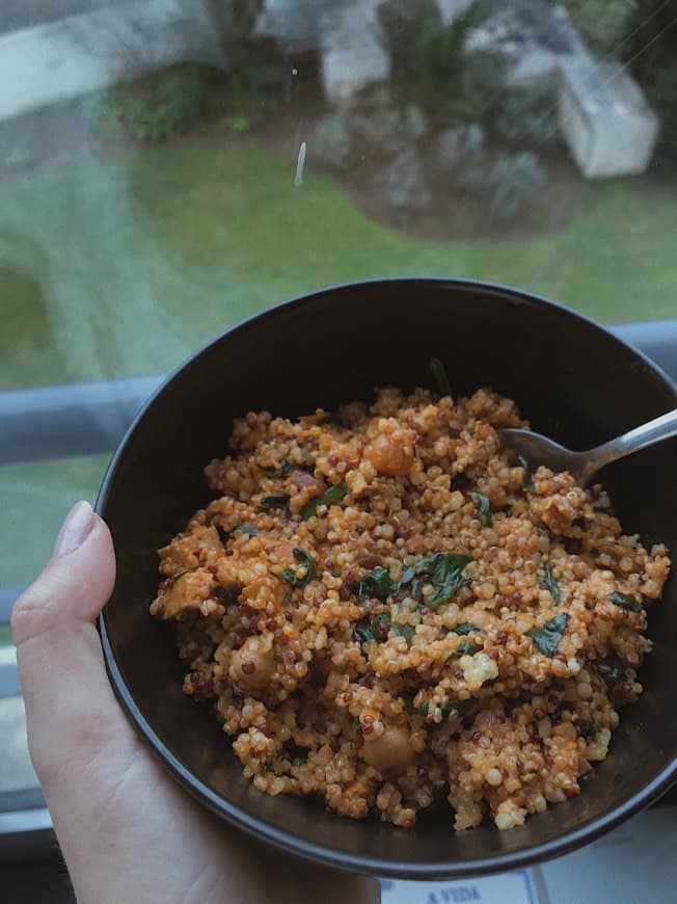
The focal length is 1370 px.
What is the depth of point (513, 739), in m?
0.311
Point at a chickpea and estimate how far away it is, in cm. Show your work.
Location: (253, 665)
Opposite edges: (247, 692), (259, 637)
Span in the image = √((259 − 247)² + (692 − 637)²) = 56 px
Actual span ≈ 1.3 cm
Distance from the camera = focal length × actual span ÷ span in the image = 1370 × 1.3 ÷ 56 = 31.8 cm
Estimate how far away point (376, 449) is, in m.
0.337
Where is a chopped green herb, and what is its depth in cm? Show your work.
Location: (444, 574)
Opposite edges: (435, 605), (451, 553)
Span in the image = √((451 − 435)² + (605 − 553)²) = 54 px
Actual span ≈ 1.3 cm
Distance from the camera = focal length × actual span ÷ span in the image = 1370 × 1.3 ÷ 54 = 33.0 cm
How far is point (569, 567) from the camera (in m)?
0.332
